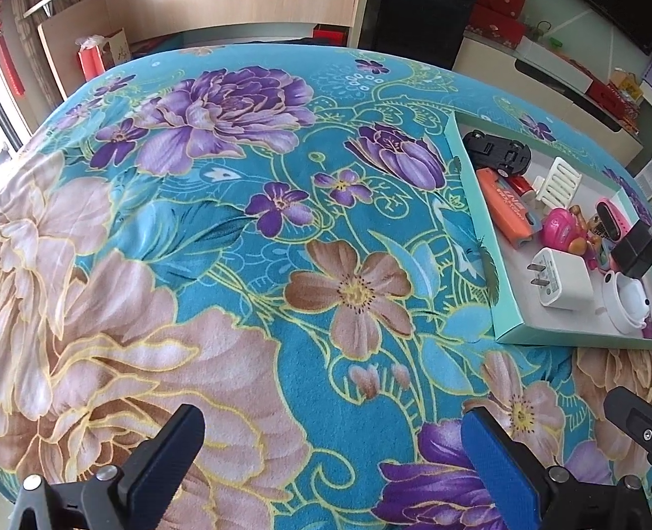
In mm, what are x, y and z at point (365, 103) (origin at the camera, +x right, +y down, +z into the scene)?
(41, -176, 298)

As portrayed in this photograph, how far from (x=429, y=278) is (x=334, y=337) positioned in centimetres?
7.5

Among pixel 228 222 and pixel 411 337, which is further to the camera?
pixel 228 222

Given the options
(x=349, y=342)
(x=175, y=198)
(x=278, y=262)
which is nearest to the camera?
(x=349, y=342)

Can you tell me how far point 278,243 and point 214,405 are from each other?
0.104 meters

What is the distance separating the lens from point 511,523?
5.1 centimetres

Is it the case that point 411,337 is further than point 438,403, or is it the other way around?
point 411,337

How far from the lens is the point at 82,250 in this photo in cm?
17.9

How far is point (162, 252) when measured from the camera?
18.3cm

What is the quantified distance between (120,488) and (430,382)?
153 millimetres

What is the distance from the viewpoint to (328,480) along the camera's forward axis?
0.124 m

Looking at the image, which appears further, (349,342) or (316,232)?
(316,232)

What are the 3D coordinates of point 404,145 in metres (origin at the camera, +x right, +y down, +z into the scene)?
(0.072, -0.115, 0.272)

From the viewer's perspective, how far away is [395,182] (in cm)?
24.0

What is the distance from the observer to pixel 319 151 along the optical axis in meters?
0.249

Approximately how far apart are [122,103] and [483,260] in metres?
0.425

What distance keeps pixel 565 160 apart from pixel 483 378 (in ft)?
1.009

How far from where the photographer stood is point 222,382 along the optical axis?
145mm

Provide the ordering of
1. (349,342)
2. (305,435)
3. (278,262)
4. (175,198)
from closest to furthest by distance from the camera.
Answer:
(305,435), (349,342), (278,262), (175,198)

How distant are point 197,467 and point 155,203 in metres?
0.182

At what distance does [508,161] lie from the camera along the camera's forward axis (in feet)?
0.708

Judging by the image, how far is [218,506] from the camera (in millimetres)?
112

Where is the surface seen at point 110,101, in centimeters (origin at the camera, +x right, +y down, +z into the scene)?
(-27.9, -23.2, 29.4)
